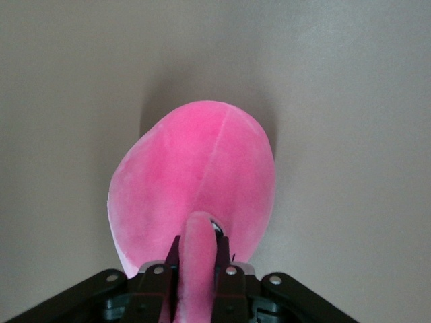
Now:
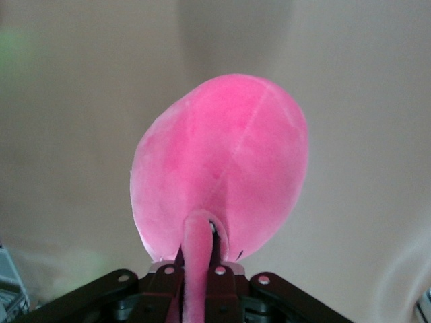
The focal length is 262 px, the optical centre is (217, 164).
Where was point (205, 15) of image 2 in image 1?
hidden
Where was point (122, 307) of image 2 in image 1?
on the gripper
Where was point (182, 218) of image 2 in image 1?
moved
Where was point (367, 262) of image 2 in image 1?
out of view
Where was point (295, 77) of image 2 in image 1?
[275, 234]
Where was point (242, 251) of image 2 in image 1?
moved
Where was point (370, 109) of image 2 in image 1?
[374, 288]
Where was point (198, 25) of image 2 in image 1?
hidden
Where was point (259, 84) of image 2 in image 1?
moved
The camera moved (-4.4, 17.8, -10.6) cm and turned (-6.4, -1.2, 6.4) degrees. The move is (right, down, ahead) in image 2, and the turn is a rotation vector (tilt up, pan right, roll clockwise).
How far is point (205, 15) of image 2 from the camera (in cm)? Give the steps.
In image 1: hidden, so can't triangulate
Depth: about 40.4 cm
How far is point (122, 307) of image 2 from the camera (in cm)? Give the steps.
In image 1: it moves with the camera, so can't triangulate
Depth: about 10.9 cm
